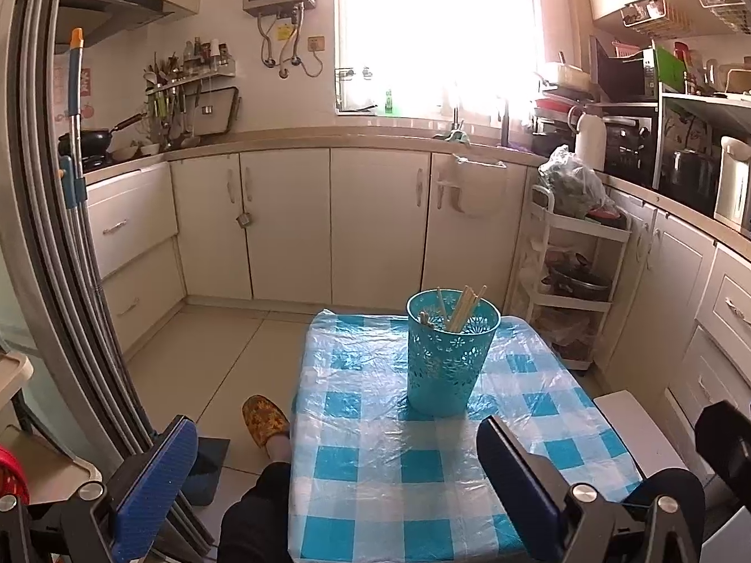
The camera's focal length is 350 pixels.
Do you know how wide the teal perforated holder is in cm?
Answer:
11.3 cm
dist the yellow slipper at pixel column 266, row 417 to the teal perforated holder at pixel column 445, row 355 in cm?
Answer:
64.3 cm
I want to know how far the teal perforated holder is from the camera. [cm]
Answer:
43.2 cm
